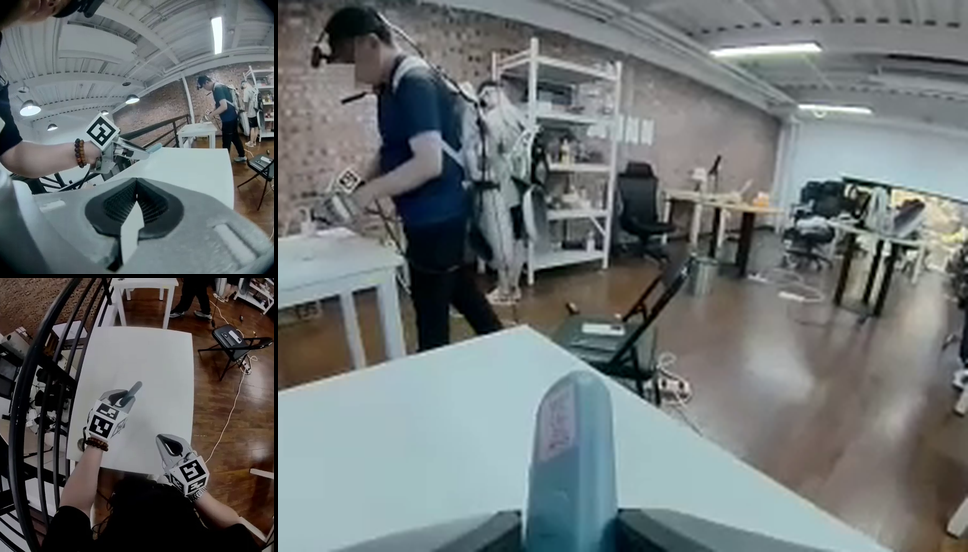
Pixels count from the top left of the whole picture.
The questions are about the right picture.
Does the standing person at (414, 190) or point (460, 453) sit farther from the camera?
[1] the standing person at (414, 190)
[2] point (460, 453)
1
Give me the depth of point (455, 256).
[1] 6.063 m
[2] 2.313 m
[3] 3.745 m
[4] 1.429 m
4
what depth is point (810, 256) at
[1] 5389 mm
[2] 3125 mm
1
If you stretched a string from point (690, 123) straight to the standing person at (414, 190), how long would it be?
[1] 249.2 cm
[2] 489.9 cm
2
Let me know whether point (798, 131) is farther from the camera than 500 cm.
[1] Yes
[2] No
1
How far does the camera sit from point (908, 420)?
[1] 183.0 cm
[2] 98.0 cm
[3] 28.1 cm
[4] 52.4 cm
1
